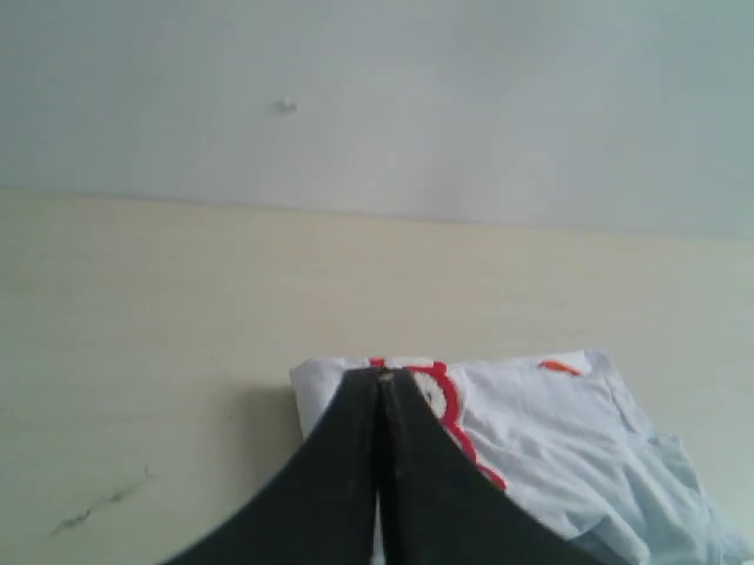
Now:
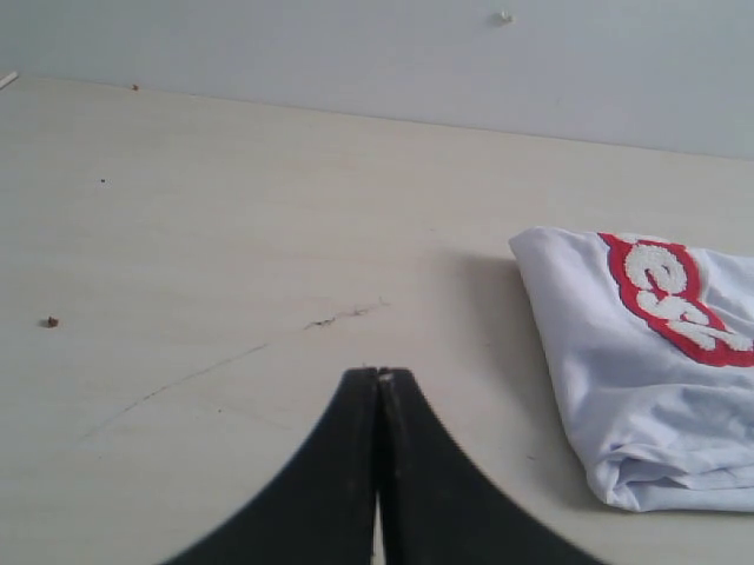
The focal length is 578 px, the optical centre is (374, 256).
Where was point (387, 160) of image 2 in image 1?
[167, 266]
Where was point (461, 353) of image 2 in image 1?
hidden
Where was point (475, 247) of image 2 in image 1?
[256, 376]
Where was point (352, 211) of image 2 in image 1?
[121, 343]
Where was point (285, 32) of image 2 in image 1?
[41, 123]
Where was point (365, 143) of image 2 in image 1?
[144, 242]
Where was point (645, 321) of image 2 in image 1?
hidden
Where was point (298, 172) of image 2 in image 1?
[58, 293]
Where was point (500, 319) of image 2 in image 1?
[274, 471]
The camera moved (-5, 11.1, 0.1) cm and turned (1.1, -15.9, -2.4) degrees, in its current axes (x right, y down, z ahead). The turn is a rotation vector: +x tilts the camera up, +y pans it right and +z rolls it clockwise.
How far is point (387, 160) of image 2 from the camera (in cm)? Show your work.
Same point in image 1: (167, 266)
Lens distortion: small
With the camera's turn undone = (167, 266) rotated by (-1.1, 15.9, 2.4) degrees = (335, 271)
Disparity in y = 271 - 160 = 111 px
Pixels from centre = 271 - 256 = 15 px
Depth = (focal length · move down - pixels from centre · move ahead) / disparity = (578 · 11.1 - 15 · 0.1) / 111 = (6415.8 - 1.5) / 111 = 6414.3 / 111 = 57.8 cm
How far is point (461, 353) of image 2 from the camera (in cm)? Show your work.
Same point in image 1: hidden, so can't triangulate
Depth by eye ≈ 37.0 cm
